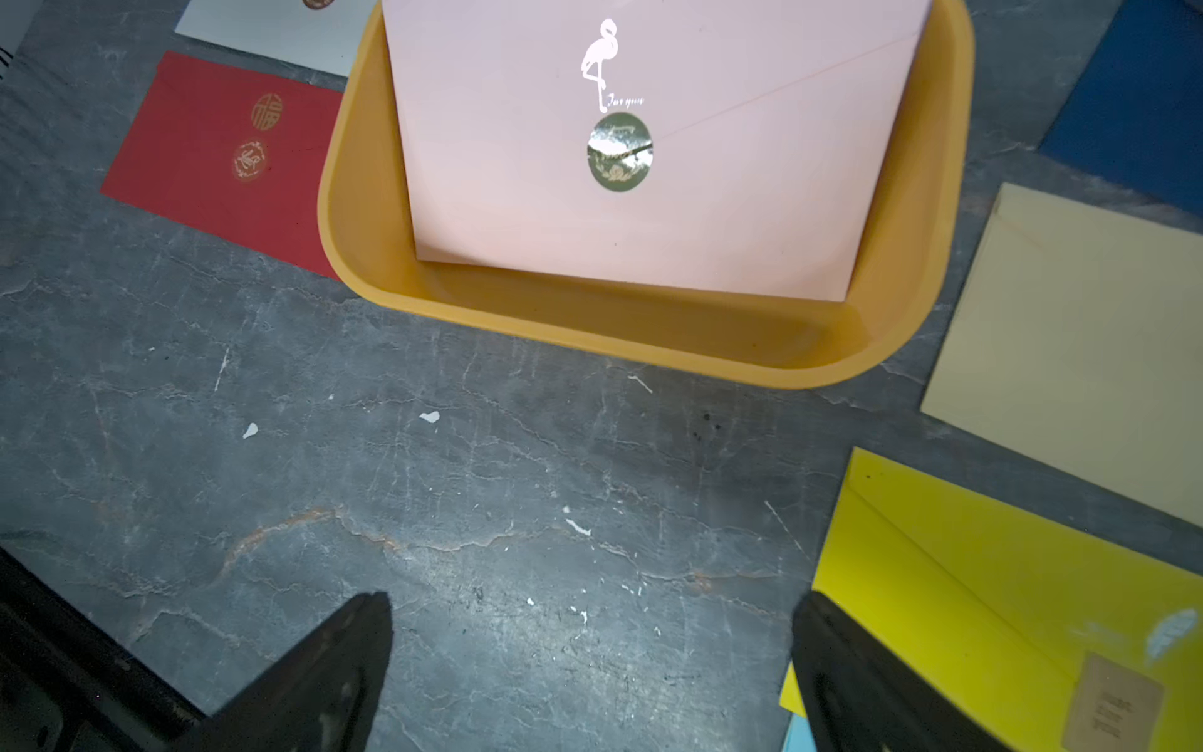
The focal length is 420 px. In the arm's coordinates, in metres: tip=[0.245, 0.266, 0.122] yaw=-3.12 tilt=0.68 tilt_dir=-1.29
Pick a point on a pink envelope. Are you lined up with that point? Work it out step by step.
Pink envelope: pixel (650, 214)
Where the gripper would land if lowered straight down: (638, 533)
Error right in the image ≈ 0.010 m
Error up in the image ≈ 0.137 m
Image right, in the arm's axes = (cos(yaw), sin(yaw)) = (cos(-3.12), sin(-3.12)) = (-1.000, -0.022)
Image up, in the arm's axes = (-sin(yaw), cos(yaw)) = (0.022, -1.000)
Move = error right × image right + error up × image up = 0.010 × (-1.000, -0.022) + 0.137 × (0.022, -1.000) = (-0.007, -0.137) m
New position = tip + move = (0.245, 0.266) + (-0.007, -0.137) = (0.238, 0.129) m
Distance to move = √((-0.007)² + (-0.137)²) = 0.137 m
Lined up (within 0.02 m)? 0.137 ≥ 0.02, so no
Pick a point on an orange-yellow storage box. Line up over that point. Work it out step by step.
Orange-yellow storage box: pixel (587, 318)
Where the gripper would land if lowered straight down: (638, 533)
Error right in the image ≈ -0.026 m
Error up in the image ≈ 0.101 m
Image right, in the arm's axes = (cos(yaw), sin(yaw)) = (cos(-3.12), sin(-3.12)) = (-1.000, -0.022)
Image up, in the arm's axes = (-sin(yaw), cos(yaw)) = (0.022, -1.000)
Move = error right × image right + error up × image up = -0.026 × (-1.000, -0.022) + 0.101 × (0.022, -1.000) = (0.028, -0.100) m
New position = tip + move = (0.245, 0.266) + (0.028, -0.100) = (0.273, 0.166) m
Distance to move = √(0.028² + (-0.100)²) = 0.104 m
Lined up before the move (within 0.02 m)? 0.104 ≥ 0.02, so no
